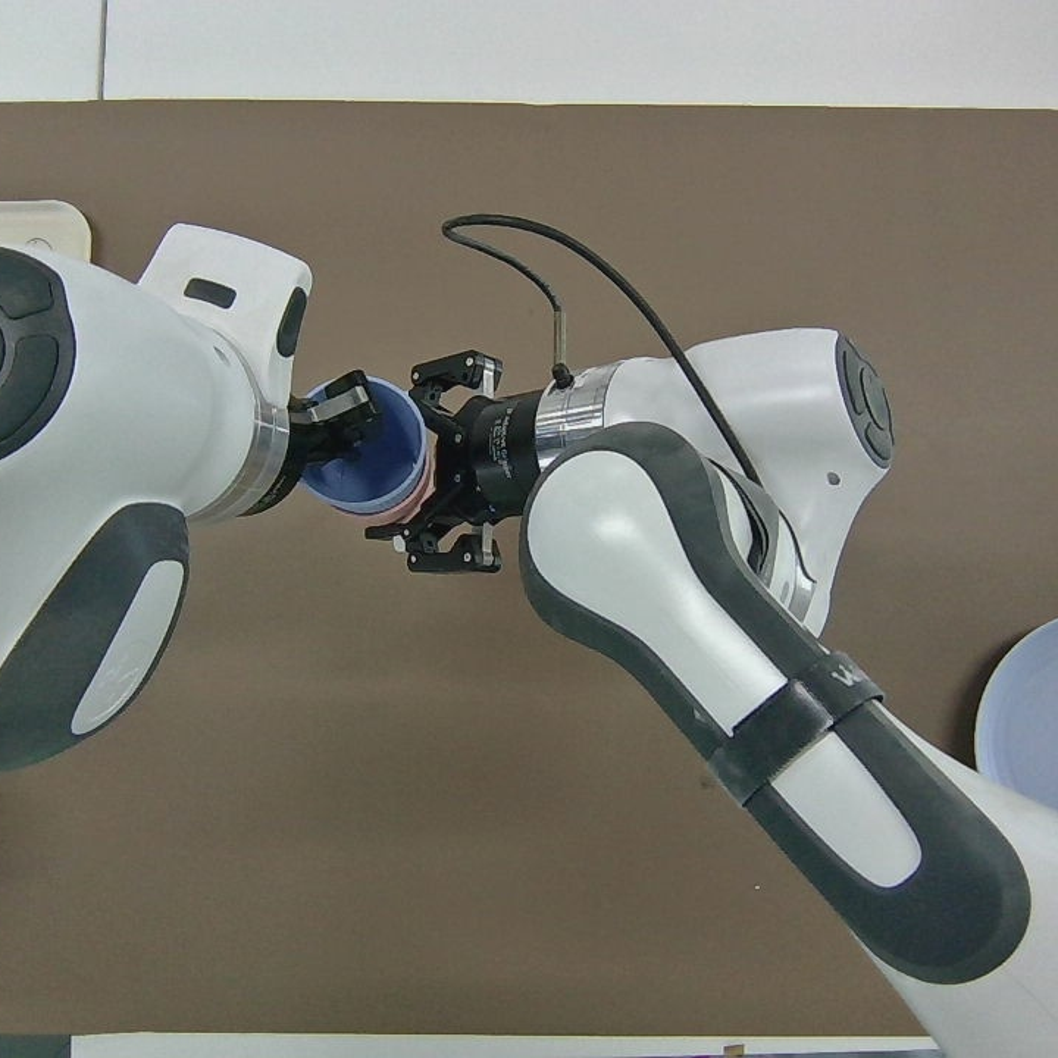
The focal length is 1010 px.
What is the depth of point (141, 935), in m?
0.82
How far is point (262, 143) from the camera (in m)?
0.89
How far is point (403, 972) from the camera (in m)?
0.81
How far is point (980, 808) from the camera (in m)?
0.34
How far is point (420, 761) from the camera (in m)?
0.84
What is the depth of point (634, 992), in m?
0.81
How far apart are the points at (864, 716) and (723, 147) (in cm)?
67.4
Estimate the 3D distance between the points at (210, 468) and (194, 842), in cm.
54.6
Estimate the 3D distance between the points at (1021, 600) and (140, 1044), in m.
0.81
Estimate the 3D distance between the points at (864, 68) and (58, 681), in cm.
87.7
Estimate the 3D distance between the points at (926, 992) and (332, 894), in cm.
57.3
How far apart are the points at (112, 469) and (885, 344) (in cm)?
73.2
